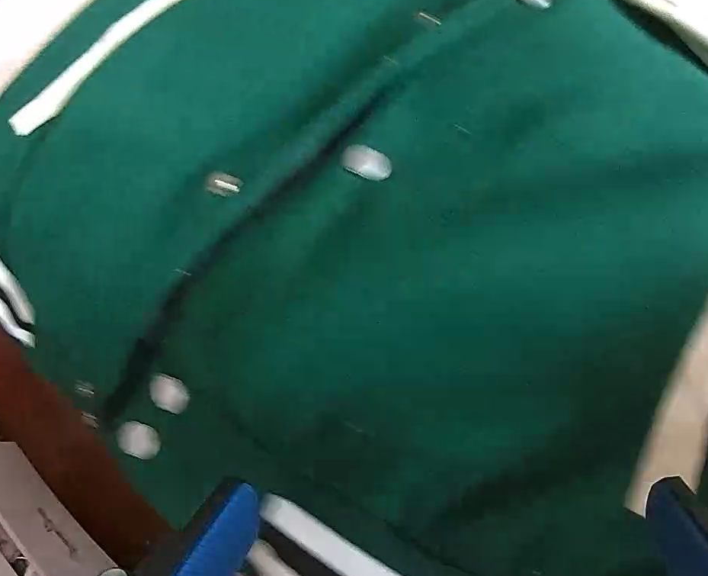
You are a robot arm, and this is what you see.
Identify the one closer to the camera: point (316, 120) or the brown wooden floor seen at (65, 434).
point (316, 120)
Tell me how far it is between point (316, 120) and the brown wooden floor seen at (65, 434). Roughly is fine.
70 cm
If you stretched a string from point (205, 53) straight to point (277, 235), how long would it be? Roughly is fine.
13 cm
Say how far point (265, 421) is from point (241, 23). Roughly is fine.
21 cm
